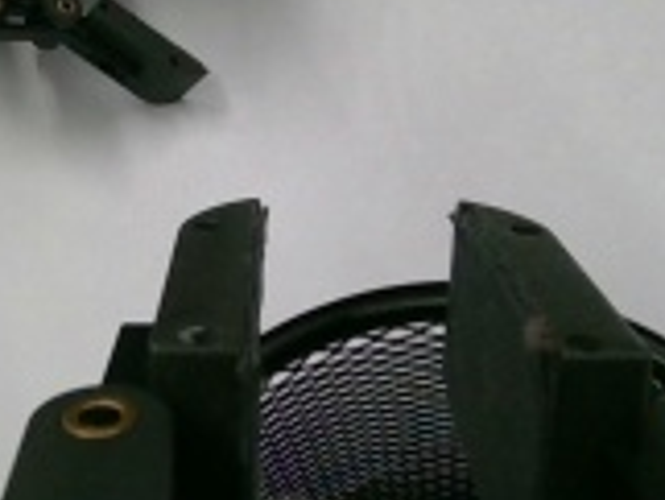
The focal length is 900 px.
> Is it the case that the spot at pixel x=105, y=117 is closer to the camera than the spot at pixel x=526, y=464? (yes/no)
no
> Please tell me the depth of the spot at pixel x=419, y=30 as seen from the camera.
approx. 29.7 cm
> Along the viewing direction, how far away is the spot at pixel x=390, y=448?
approx. 15.1 cm
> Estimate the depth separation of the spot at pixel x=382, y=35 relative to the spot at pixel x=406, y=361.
approx. 16.7 cm
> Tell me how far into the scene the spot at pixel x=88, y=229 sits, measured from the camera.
approx. 26.6 cm
